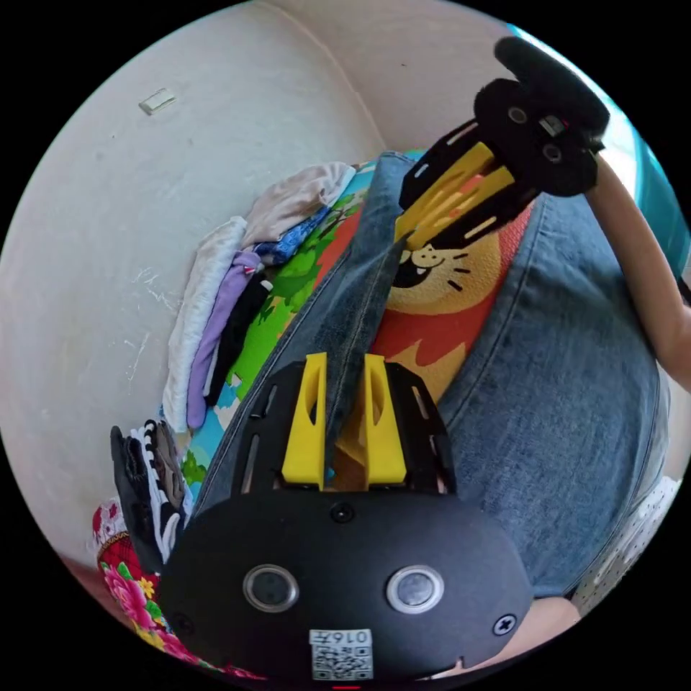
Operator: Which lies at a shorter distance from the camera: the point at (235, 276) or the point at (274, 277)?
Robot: The point at (235, 276).
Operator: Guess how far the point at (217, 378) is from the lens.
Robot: 0.406 metres.
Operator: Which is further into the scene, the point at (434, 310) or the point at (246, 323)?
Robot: The point at (246, 323).
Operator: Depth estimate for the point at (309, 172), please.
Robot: 0.457 metres.
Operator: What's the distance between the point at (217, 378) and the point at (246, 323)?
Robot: 0.142 metres.
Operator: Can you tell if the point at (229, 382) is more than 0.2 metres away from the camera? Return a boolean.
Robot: True
